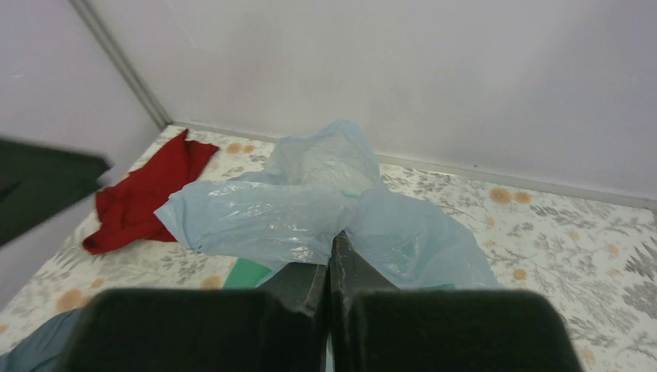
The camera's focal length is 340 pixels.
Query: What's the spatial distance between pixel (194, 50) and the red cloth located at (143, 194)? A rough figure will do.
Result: 13 inches.
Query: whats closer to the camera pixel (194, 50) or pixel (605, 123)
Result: Pixel (605, 123).
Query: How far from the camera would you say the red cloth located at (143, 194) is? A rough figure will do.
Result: 28 inches.
